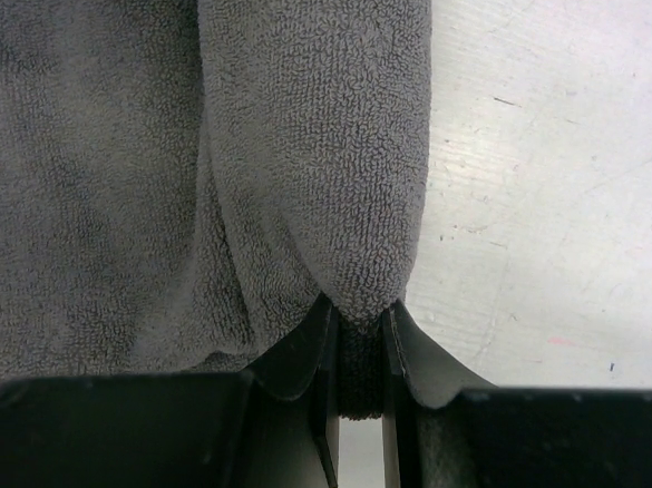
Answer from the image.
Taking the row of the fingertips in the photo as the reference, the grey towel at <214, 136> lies above it.
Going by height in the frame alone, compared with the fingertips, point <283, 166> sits higher.
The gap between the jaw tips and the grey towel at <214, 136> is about 74 millimetres.
